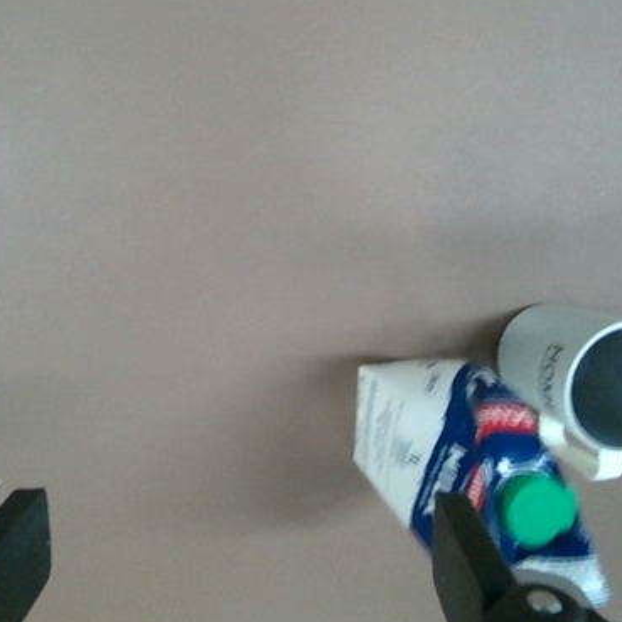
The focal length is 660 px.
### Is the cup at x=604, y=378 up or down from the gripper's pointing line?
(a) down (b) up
(a)

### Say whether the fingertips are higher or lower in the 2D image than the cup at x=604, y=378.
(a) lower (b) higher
(a)

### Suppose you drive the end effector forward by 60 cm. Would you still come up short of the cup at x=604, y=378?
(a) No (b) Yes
(a)

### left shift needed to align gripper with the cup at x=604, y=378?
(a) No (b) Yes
(a)

